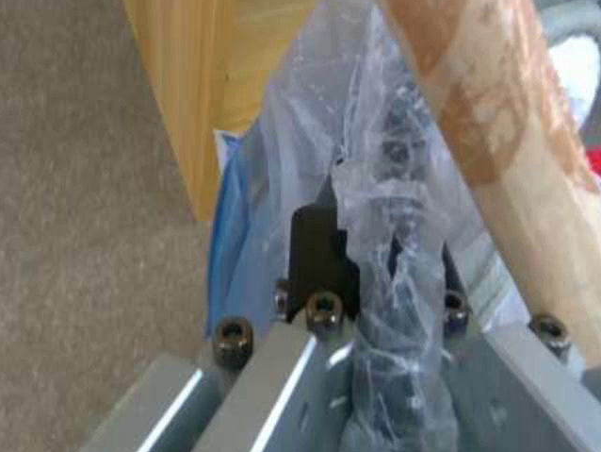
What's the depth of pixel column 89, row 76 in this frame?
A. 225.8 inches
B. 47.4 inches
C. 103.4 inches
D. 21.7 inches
D
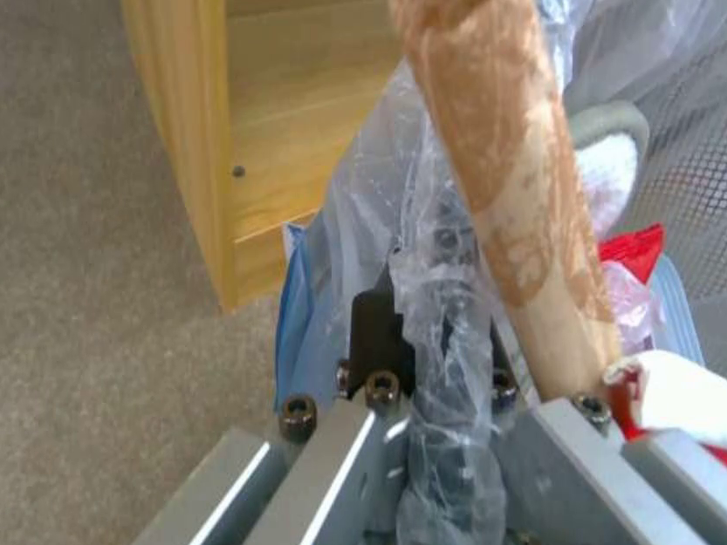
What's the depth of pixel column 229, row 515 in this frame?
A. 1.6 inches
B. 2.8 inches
B
